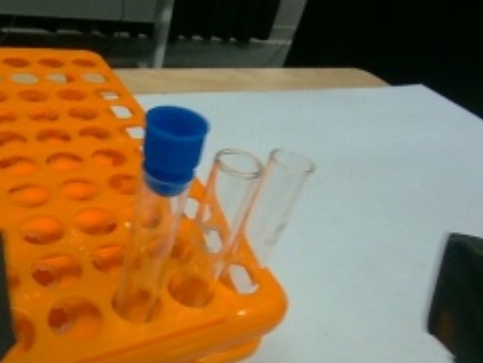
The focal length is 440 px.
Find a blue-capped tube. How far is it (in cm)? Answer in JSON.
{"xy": [177, 127], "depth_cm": 11.2}
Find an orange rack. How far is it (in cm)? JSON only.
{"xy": [23, 143], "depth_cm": 22.2}
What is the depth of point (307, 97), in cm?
46.9
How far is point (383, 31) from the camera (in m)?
1.16
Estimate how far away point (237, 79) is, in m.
0.52
